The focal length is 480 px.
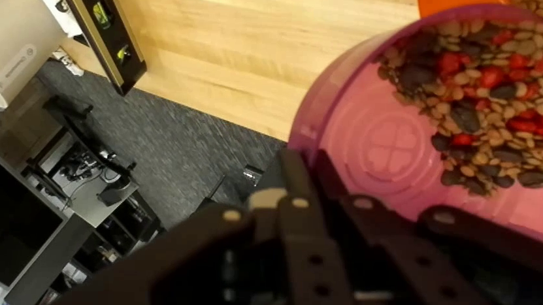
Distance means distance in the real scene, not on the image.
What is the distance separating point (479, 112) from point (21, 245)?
5.39 meters

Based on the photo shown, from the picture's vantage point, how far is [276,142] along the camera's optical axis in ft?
9.25

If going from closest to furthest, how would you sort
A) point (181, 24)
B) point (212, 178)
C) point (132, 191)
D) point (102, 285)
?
point (102, 285)
point (181, 24)
point (212, 178)
point (132, 191)

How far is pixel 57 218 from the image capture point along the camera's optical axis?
16.665ft

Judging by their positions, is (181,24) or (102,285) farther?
(181,24)

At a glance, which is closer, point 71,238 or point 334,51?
point 334,51

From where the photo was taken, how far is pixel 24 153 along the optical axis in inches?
182.39

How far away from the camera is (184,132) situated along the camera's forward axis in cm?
353.9

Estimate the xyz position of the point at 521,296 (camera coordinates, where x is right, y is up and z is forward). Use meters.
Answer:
(0.053, -0.031, 0.111)

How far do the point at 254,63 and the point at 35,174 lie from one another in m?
5.00

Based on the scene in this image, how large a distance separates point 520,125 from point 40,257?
17.638ft

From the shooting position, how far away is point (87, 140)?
16.188 ft

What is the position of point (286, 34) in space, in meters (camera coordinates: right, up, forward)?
(0.011, 0.089, 0.359)

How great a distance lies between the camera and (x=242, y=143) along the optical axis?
10.241 feet

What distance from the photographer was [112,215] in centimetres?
584.7

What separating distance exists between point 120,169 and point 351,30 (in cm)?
518.0

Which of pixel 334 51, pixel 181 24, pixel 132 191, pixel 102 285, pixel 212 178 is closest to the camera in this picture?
pixel 102 285

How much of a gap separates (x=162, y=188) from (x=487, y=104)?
203.28 inches

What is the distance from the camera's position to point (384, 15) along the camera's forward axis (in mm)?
299

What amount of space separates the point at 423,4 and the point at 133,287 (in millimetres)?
190

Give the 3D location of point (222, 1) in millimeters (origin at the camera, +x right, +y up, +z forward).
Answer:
(-38, 118, 366)

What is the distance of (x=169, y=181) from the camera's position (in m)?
4.81

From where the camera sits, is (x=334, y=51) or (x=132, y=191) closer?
(x=334, y=51)
